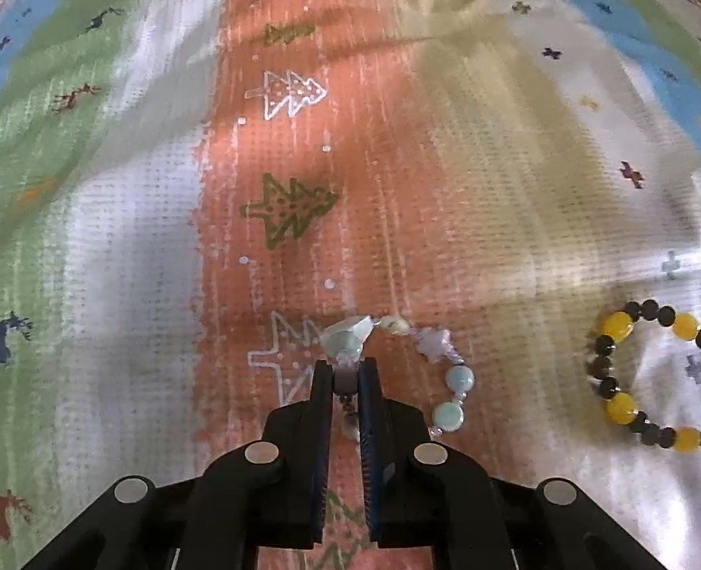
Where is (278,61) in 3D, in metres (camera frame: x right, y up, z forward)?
(-0.041, 0.129, 0.217)

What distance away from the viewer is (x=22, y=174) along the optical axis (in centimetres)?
17.8

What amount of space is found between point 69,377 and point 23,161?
140 millimetres

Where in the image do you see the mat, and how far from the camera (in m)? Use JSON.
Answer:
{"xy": [63, 204], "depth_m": 0.170}

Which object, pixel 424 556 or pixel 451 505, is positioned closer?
pixel 451 505

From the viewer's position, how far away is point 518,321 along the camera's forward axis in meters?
0.163

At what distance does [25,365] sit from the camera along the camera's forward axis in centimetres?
14.0

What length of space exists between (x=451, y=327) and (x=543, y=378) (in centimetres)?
4.5

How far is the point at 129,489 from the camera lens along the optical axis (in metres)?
0.064

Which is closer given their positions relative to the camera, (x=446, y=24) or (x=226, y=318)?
(x=226, y=318)

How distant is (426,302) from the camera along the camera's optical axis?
165mm

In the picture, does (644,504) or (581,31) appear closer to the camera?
(644,504)

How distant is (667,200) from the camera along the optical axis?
19.1cm

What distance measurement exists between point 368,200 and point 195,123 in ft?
0.327

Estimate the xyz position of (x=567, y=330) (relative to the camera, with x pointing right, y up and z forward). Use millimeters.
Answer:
(93, -20, 162)

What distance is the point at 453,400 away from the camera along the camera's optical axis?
15.0 centimetres

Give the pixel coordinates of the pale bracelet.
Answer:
(408, 368)

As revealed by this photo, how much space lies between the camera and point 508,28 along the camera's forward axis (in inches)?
9.83

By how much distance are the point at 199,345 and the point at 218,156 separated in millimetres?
91
